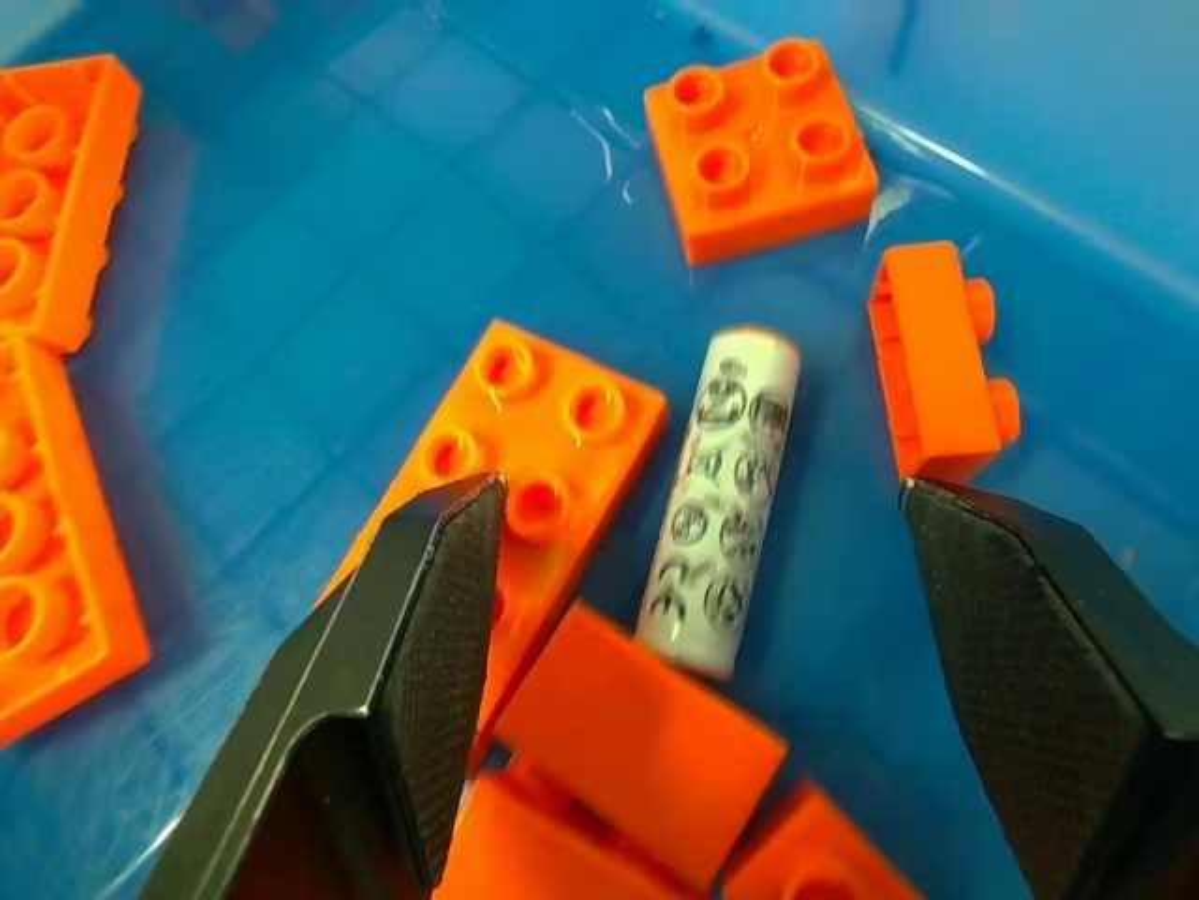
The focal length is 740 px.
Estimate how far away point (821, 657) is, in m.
0.10
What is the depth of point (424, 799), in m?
0.07
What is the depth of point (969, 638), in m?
0.08
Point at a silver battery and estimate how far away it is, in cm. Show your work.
Position in the image: (724, 501)
Edges: (681, 665), (761, 331)
Span in the image = sqrt((761 - 681)**2 + (665 - 331)**2) = 343 px
True span ~ 4.8 cm
Distance from the camera = focal length * true span / span in the image = 740 * 4.8 / 343 = 10.4 cm
